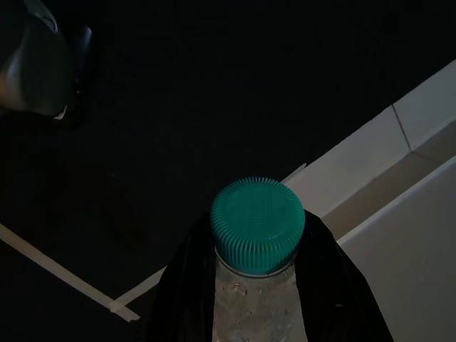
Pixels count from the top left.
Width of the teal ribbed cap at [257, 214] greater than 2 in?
Nope
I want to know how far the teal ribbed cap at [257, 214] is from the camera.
3.3 in
